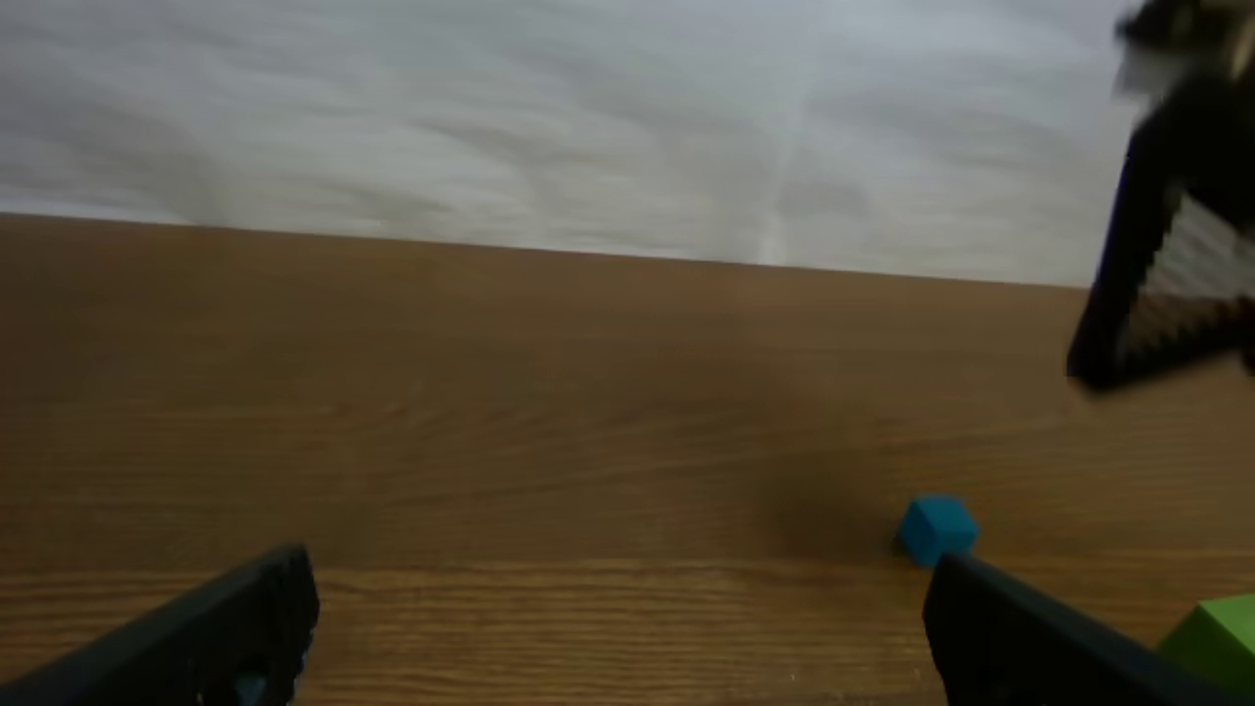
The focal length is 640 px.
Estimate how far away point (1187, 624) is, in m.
0.229
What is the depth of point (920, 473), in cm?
41.2
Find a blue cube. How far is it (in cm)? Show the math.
Pixel: (938, 530)
Edge pixels: (908, 548), (964, 508)
Apparent size = sqrt((964 - 908)^2 + (548 - 508)^2) = 69 px
True size: about 3.7 cm
Distance from the camera = focal length * true size / apparent size = 640 * 3.7 / 69 = 34.3 cm
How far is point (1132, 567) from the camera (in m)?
0.363
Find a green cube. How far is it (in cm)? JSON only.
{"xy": [1208, 646], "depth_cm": 22.0}
